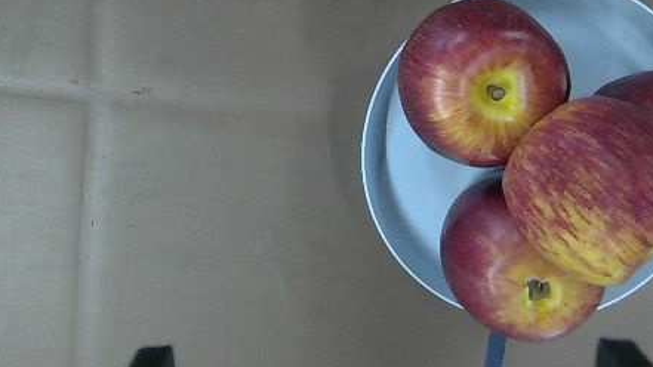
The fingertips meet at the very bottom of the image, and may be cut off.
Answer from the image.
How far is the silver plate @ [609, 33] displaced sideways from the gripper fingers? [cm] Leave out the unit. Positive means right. 13.0
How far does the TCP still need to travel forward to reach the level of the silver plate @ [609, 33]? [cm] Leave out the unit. 20.3
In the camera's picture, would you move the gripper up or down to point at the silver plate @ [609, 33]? up
